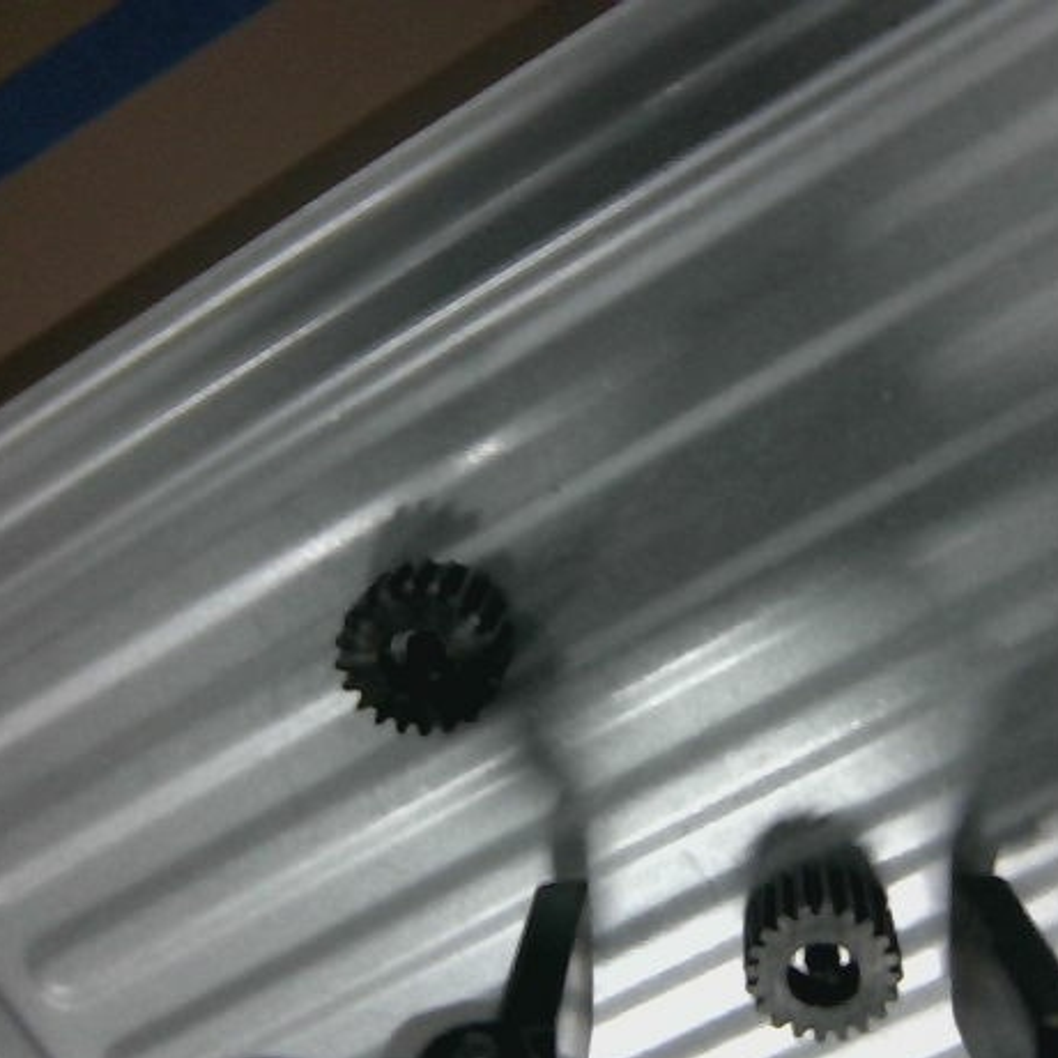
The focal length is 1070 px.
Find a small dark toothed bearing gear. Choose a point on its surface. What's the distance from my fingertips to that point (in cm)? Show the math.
Where the fingertips would meet: at (768, 937), depth: about 16.0 cm
Small dark toothed bearing gear: at (426, 633), depth: about 13.8 cm
Forward = object depth - fingertip depth = 13.8 - 16.0 = -2.2 cm
Right of the fingertips: about -4.6 cm
Down from the fingertips: about -4.7 cm
Total distance = sqrt(forward^2 + right^2 + down^2) = sqrt((-2.2)^2 + (-4.6)^2 + (-4.7)^2) = 6.9 cm
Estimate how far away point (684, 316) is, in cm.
13.7
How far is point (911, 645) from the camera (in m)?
0.145
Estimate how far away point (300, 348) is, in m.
0.141
